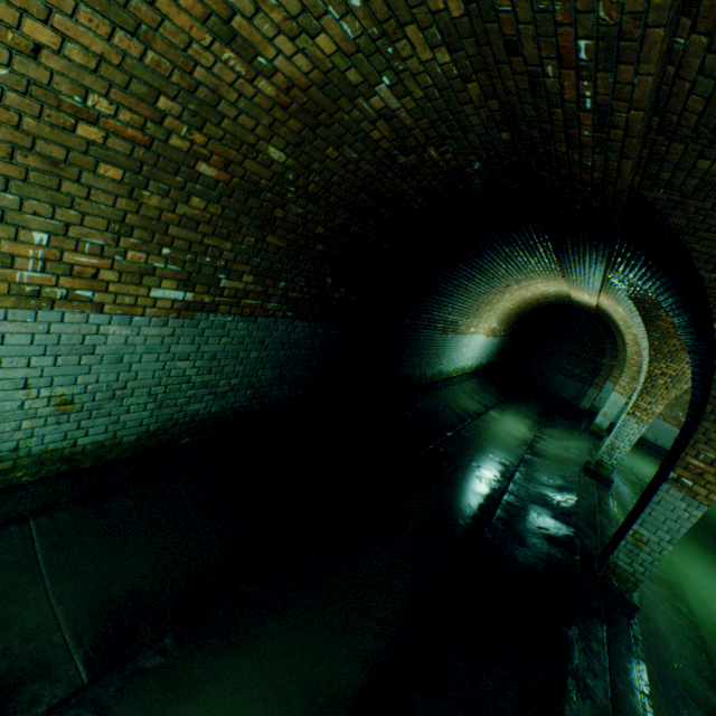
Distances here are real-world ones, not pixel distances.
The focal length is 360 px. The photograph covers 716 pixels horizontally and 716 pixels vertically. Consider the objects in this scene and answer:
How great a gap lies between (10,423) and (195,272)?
1799 mm

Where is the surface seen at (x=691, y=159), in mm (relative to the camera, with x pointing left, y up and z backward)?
(-2261, 1344, -2424)

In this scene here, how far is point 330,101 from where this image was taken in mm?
2586

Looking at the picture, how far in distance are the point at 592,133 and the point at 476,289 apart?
6.84 m

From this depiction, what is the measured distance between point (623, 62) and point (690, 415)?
464 cm

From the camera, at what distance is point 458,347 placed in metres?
11.4

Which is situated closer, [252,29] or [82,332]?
[252,29]

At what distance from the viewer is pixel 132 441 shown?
11.9ft

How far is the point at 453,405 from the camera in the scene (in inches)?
444

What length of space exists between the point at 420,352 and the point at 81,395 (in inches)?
279

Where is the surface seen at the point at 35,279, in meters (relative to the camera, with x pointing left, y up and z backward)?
(2.16, 0.53, -2.40)

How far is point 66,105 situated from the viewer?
1.98 m

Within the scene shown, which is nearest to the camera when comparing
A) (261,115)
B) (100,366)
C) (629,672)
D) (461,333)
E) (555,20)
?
(555,20)

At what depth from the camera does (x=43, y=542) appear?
2.96 metres

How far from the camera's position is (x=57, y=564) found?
2.93m

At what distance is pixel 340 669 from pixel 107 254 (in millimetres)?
4041

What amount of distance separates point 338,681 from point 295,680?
0.39 m

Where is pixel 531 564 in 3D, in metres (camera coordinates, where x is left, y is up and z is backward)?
(-2.60, -3.09, -5.36)

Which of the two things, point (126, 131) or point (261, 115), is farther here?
point (261, 115)

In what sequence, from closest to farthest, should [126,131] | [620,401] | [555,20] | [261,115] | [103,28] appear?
1. [555,20]
2. [103,28]
3. [126,131]
4. [261,115]
5. [620,401]

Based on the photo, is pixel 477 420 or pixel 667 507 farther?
pixel 477 420

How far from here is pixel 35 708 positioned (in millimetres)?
2277

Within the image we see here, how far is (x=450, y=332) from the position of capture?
10008 mm
